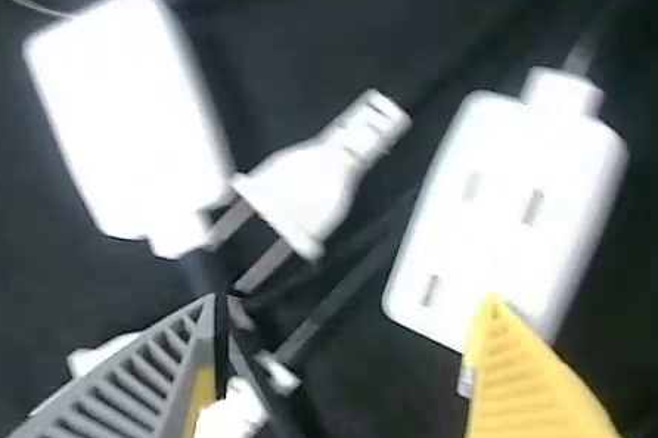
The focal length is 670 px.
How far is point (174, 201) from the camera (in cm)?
14.3
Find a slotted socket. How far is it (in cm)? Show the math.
Location: (509, 223)
Opposite edges: (452, 348), (569, 75)
Size in pixels = sqrt((569 - 452)^2 + (348 - 75)^2) = 297 px
Physical size ≈ 6.0 cm
Distance from the camera = focal length * physical size / size in pixels = 670 * 6.0 / 297 = 13.5 cm
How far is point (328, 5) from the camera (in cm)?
15.6
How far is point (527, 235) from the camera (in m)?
0.127
